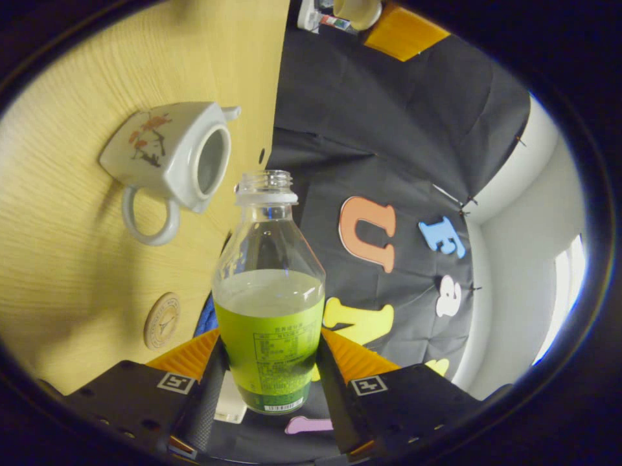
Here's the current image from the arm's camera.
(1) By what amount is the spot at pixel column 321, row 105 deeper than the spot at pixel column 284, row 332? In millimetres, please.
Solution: About 794 mm
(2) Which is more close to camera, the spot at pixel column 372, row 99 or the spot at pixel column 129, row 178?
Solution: The spot at pixel column 129, row 178
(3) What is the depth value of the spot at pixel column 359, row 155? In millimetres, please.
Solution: About 1109 mm
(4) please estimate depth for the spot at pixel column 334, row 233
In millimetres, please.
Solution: About 810 mm
